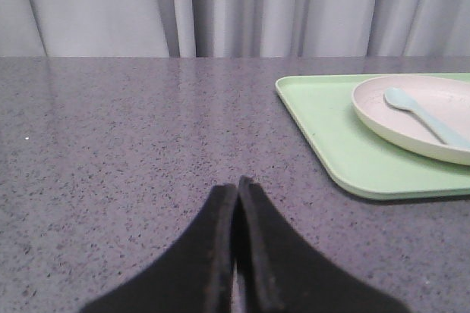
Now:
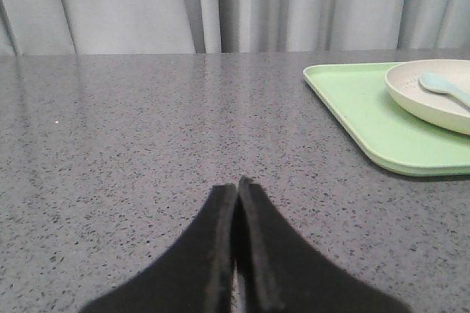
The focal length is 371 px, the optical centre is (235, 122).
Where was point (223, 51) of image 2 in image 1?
[198, 55]
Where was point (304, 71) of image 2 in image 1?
[276, 83]
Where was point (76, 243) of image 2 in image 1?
[48, 275]
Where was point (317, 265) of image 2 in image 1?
on the gripper
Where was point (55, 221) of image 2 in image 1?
[26, 252]
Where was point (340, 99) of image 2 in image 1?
[310, 114]
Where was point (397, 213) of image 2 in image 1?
[357, 238]
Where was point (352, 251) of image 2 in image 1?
hidden
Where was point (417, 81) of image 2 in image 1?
[382, 96]
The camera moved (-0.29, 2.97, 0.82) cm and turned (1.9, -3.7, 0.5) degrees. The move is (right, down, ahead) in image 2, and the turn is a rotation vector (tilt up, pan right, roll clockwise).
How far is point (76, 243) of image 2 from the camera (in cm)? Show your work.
Same point in image 1: (48, 275)
Lens distortion: small
Corrected for the turn = (48, 275) rotated by (-1.9, 3.7, -0.5) degrees = (76, 286)
Disparity in y = 286 − 243 = 43 px
Pixels from centre = 286 − 122 = 164 px
Depth = (focal length × move down − pixels from centre × move ahead) ÷ disparity = (371 × 2.97 − 164 × 0.82) ÷ 43 = (1101.87 − 134.48) ÷ 43 = 967.39 ÷ 43 = 22.5 cm
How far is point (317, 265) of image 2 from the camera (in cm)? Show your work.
Same point in image 1: it moves with the camera, so can't triangulate
Depth by eye ≈ 7.2 cm
